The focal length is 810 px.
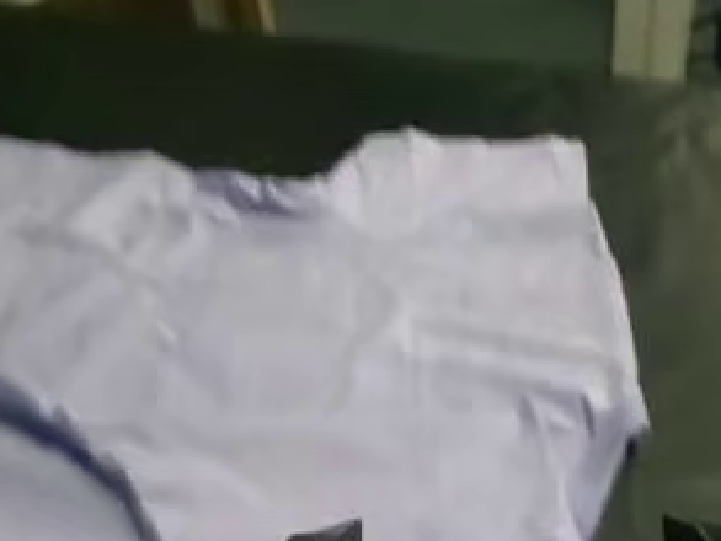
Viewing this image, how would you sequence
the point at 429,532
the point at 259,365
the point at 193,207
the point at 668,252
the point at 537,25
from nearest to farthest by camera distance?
the point at 429,532 → the point at 259,365 → the point at 668,252 → the point at 193,207 → the point at 537,25

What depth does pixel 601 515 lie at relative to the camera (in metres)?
0.315

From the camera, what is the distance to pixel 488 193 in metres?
0.511

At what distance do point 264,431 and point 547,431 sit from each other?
0.125m

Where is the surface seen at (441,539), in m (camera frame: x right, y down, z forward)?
(0.031, 0.104, 0.303)

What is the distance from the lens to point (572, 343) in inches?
15.09

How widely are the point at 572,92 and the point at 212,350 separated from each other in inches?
14.23

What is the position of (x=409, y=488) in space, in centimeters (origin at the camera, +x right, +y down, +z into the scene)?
(2.1, 9.0, 32.8)

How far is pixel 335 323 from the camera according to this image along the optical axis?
423 millimetres

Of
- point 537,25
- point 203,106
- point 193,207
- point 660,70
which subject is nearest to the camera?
point 193,207

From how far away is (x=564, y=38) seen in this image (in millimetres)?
2825

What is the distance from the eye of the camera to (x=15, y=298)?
46.2cm

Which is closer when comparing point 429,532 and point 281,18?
point 429,532

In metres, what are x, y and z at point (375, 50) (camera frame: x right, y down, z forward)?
(0.016, -0.184, 0.709)

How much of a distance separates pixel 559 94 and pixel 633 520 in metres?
0.391

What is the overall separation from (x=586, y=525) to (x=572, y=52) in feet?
8.564

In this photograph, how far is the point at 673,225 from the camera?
1.551 ft

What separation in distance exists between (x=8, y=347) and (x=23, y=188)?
166mm

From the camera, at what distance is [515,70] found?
2.162 ft

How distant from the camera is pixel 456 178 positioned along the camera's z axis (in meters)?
0.530

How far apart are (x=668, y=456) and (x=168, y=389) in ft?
0.762

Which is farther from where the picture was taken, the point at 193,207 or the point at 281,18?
the point at 281,18

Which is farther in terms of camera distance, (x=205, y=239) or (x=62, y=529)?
(x=205, y=239)
